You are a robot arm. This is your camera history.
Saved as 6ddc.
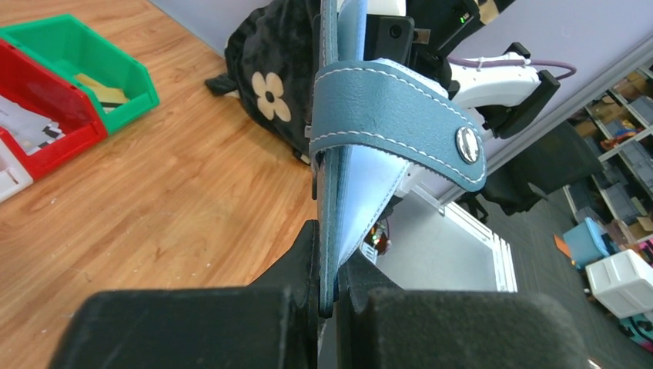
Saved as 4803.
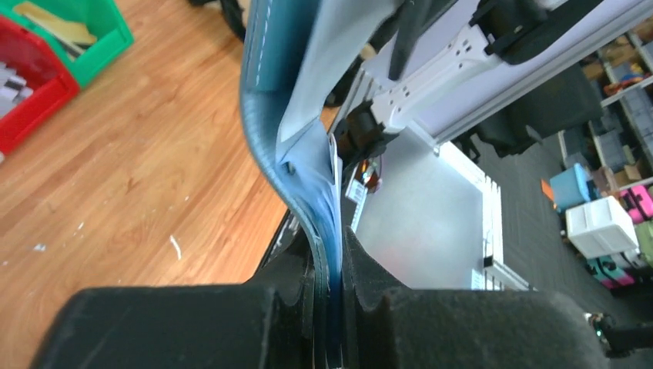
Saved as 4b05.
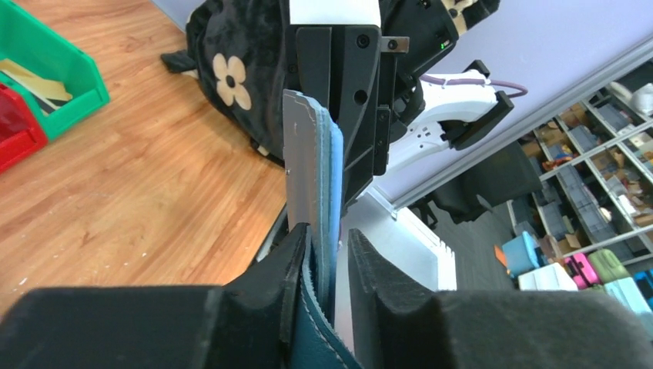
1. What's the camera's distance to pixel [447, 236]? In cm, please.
That's 314.5 cm.
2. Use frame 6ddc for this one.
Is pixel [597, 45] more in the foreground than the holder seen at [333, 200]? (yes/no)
no
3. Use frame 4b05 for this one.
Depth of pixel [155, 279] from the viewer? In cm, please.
It's 45.2 cm away.
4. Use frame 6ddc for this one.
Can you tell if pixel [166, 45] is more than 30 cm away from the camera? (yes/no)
yes
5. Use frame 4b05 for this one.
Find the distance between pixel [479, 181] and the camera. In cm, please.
255.8 cm or so.
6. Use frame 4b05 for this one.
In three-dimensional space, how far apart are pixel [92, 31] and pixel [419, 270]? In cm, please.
Straight line: 90.8 cm.
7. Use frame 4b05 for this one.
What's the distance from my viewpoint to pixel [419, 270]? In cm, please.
It's roughly 92.2 cm from the lens.
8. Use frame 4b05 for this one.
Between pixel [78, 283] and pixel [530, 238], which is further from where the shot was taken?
That would be pixel [530, 238].
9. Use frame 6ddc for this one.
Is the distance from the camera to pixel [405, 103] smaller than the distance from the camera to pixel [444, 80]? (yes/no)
yes
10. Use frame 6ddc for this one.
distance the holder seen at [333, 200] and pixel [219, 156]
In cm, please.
Estimated: 58.2 cm.
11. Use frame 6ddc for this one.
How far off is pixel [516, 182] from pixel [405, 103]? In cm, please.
266.5 cm
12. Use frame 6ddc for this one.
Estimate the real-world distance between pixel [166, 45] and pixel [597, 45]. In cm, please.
About 90.5 cm, straight-line.
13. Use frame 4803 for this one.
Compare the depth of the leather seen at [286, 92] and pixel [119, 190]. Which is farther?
Pixel [119, 190] sits farther back.
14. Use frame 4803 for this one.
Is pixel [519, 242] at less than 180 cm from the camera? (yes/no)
no
